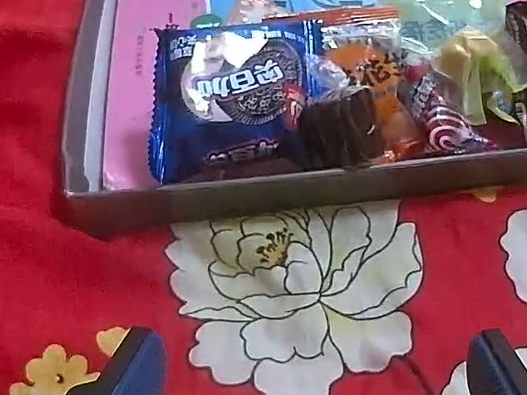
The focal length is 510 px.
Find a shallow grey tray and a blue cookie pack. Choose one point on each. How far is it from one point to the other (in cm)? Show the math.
Shallow grey tray: pixel (96, 208), depth ≈ 18.6 cm
Blue cookie pack: pixel (229, 87), depth ≈ 18.7 cm
Difference in the image plane ≈ 7.1 cm
Depth difference = 18.7 - 18.6 = 0.1 cm
Distance = √(difference in the image plane² + depth difference²) = √(7.1² + 0.1²) = 7.1 cm
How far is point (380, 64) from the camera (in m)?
0.223
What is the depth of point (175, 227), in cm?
20.4
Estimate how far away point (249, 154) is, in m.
0.192
